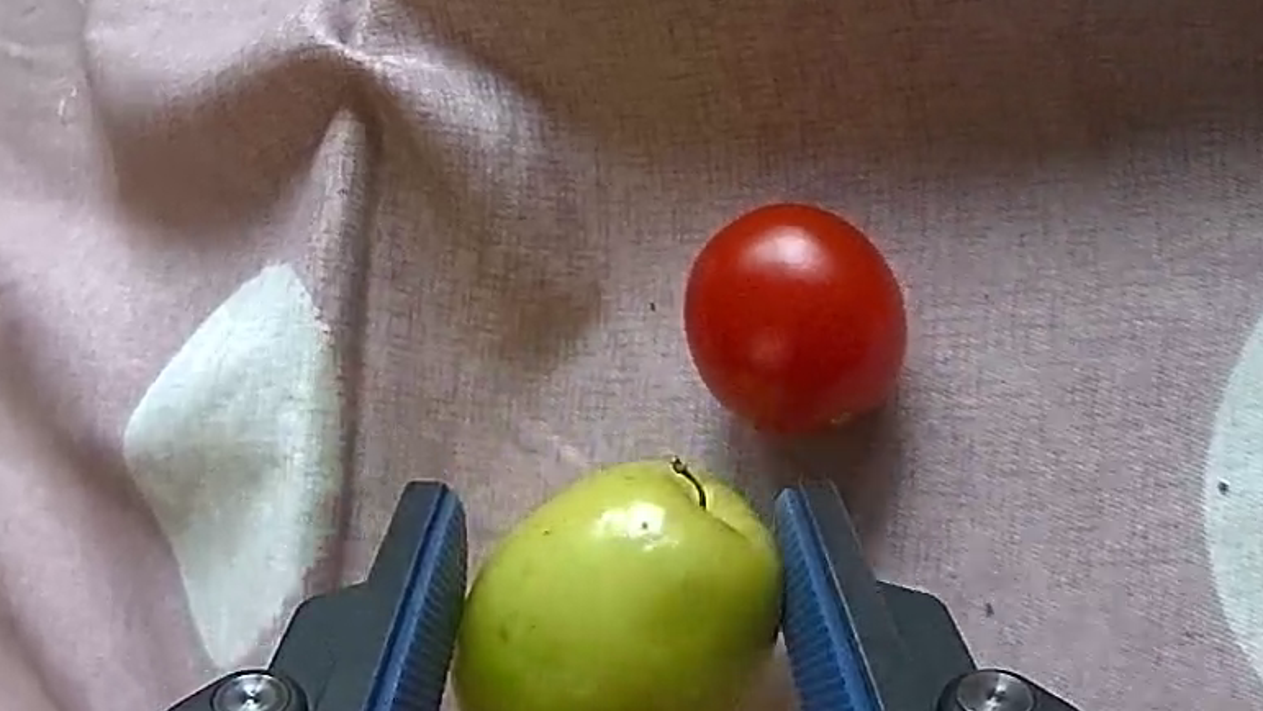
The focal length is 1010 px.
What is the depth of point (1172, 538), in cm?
11.2
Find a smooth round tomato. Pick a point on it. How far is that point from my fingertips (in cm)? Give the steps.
Where the fingertips would meet: at (632, 528), depth ≈ 12.9 cm
Smooth round tomato: at (795, 318), depth ≈ 12.2 cm
Ahead = object depth − fingertip depth = 12.2 − 12.9 = -0.7 cm
Right of the fingertips ≈ 2.0 cm
Down from the fingertips ≈ -2.8 cm
Straight-line distance = √(ahead² + right² + down²) = √((-0.7)² + 2.0² + (-2.8)²) = 3.5 cm
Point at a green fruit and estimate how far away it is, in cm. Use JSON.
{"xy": [623, 623], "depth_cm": 10.2}
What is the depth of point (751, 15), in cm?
14.1
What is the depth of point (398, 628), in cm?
9.3
